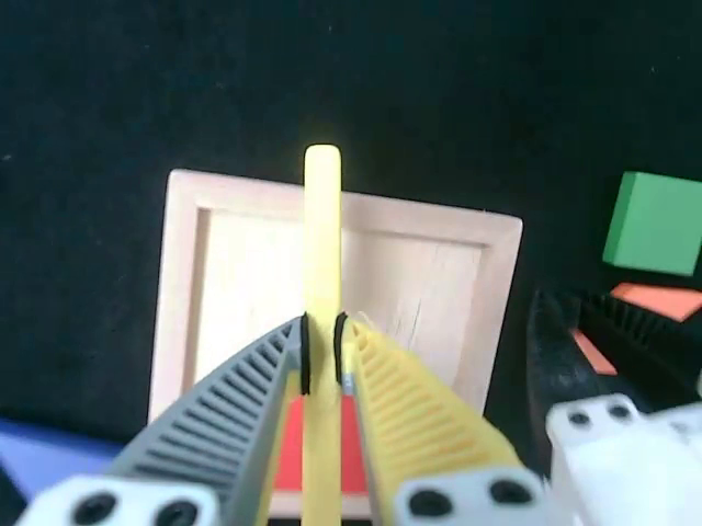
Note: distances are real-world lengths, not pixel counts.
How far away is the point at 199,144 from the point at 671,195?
0.544 ft

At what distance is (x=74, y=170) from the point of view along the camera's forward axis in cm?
15.6

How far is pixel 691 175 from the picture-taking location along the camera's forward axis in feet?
0.62

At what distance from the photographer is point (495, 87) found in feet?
0.56

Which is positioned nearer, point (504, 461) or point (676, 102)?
point (504, 461)

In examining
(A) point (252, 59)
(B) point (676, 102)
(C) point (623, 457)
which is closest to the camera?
(C) point (623, 457)

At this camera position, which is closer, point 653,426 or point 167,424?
point 167,424

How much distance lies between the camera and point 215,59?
156 millimetres

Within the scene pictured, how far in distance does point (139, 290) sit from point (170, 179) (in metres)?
0.04

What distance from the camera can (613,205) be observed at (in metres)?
0.19

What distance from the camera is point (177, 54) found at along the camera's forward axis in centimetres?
15.4

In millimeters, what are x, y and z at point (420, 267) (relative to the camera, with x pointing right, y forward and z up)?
(29, 179, -4)

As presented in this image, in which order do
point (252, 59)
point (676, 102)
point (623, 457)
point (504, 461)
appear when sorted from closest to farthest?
point (504, 461) < point (623, 457) < point (252, 59) < point (676, 102)

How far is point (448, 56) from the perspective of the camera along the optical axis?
166mm

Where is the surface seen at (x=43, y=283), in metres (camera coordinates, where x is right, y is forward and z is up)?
(-0.095, 0.162, -0.009)

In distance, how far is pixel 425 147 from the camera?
0.17m

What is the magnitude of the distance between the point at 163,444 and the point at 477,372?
13.5 cm

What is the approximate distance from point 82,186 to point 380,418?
0.398 ft

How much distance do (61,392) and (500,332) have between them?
6.23 inches

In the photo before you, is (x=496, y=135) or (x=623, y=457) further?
(x=496, y=135)

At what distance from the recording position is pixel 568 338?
16.1cm

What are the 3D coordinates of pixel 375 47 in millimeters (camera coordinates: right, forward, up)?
(12, 162, 68)

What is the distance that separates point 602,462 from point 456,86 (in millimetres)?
120
